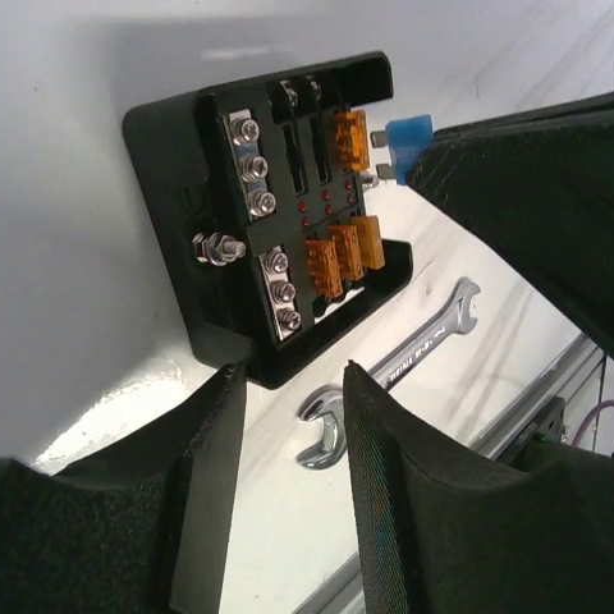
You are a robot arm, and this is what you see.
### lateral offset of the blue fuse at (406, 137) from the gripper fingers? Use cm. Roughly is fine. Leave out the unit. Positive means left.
-4

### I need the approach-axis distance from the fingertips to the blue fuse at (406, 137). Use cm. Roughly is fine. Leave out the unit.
4

